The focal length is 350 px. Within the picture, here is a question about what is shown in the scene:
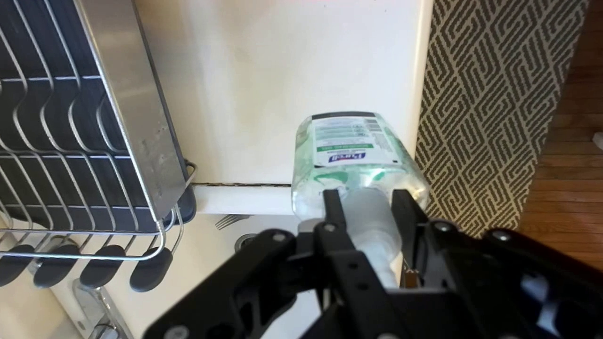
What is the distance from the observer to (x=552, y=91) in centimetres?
127.4

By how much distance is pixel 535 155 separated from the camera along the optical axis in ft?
4.672

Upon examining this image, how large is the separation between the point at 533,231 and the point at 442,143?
68.4cm

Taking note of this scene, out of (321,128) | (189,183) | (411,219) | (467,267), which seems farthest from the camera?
(189,183)

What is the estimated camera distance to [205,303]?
89 mm

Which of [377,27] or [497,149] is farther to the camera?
[497,149]

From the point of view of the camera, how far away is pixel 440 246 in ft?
0.366

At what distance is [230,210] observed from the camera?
18.46 inches

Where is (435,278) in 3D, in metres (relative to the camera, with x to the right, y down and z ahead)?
(0.042, 0.034, 0.109)

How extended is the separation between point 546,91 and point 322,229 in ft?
4.876

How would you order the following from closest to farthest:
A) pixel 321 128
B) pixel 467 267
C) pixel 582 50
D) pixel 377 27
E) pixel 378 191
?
pixel 467 267 → pixel 378 191 → pixel 321 128 → pixel 377 27 → pixel 582 50

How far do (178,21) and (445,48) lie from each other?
1.109 m

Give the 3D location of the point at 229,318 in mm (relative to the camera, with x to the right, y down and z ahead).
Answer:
(-18, 37, 86)

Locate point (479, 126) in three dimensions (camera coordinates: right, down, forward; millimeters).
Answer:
(700, -177, 1375)

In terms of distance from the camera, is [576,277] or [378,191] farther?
[378,191]

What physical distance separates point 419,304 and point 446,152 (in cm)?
147.8

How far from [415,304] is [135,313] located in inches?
26.78

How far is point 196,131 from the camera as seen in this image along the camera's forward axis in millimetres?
427

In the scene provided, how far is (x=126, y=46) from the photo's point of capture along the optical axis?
0.953 feet

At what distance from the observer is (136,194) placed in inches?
16.66

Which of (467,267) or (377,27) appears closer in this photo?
(467,267)

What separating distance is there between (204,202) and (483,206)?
4.835ft

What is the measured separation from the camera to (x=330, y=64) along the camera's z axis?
0.369m
